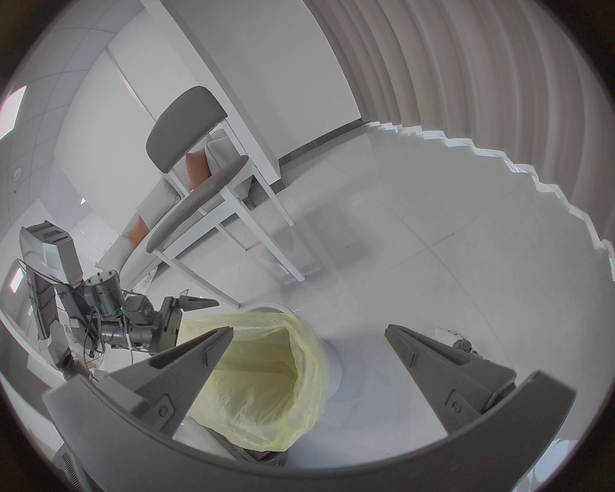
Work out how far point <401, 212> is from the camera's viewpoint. 0.604 metres
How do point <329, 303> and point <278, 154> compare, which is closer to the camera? point <329, 303>
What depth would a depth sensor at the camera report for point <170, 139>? 0.488 metres
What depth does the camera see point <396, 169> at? 0.808 metres
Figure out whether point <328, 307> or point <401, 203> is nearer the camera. point <328, 307>
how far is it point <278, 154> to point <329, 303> 1.808 metres
